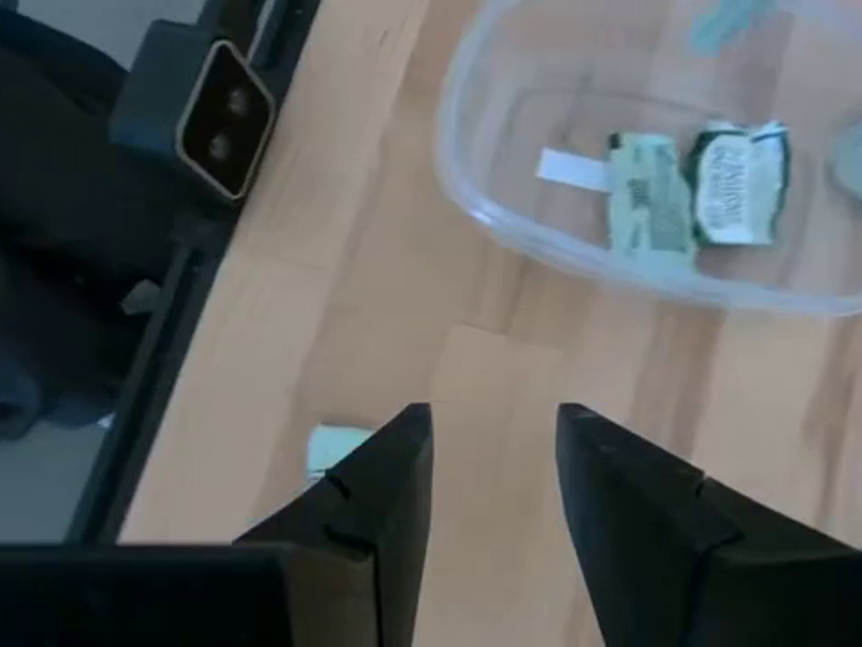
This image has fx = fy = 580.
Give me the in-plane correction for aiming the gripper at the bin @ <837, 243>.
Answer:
Right 0.131 m and up 0.012 m.
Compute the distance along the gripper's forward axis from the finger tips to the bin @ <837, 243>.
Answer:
0.105 m.
